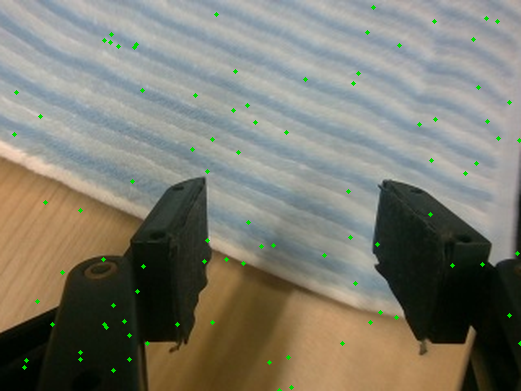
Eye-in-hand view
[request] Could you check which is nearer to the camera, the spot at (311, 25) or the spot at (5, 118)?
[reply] The spot at (5, 118)
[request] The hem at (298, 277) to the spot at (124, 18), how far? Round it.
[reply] 15 cm
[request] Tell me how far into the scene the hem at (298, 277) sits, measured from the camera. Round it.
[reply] 15 cm
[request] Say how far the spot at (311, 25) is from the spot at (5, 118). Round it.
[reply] 15 cm
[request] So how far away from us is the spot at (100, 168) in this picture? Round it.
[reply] 15 cm
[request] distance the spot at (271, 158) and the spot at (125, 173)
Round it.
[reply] 6 cm
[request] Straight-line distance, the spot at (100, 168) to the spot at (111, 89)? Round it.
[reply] 4 cm
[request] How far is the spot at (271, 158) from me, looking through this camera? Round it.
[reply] 16 cm
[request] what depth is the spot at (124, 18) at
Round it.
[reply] 17 cm
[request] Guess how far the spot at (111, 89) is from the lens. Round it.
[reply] 16 cm
